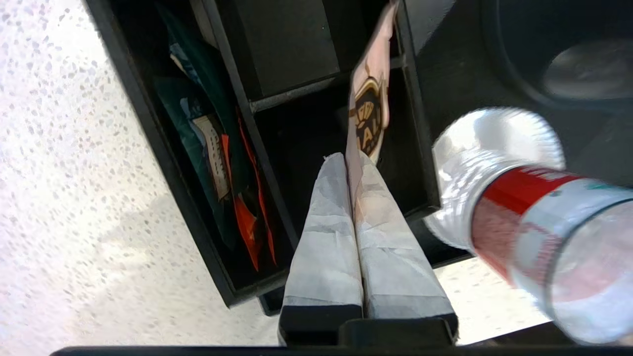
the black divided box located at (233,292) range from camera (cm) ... 15
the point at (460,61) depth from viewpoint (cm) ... 22
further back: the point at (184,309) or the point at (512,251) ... point at (184,309)
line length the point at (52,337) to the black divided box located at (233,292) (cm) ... 21
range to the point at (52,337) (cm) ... 25
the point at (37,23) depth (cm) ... 20
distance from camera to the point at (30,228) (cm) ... 23
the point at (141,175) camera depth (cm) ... 23
